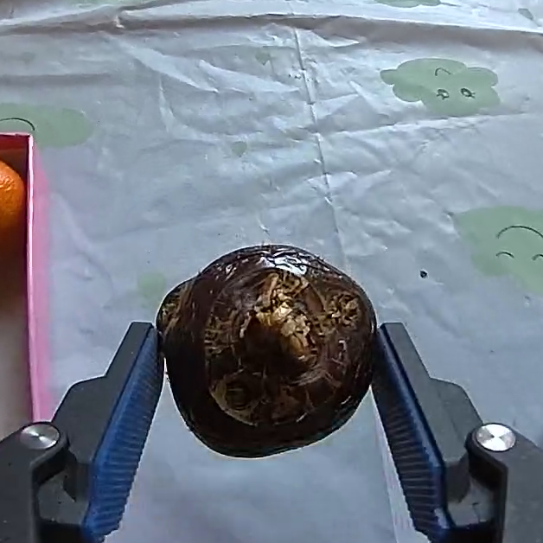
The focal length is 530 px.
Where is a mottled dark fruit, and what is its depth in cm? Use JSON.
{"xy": [265, 336], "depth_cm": 10.2}
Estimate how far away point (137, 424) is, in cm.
9.1
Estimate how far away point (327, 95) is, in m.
0.25
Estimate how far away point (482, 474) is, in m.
0.07
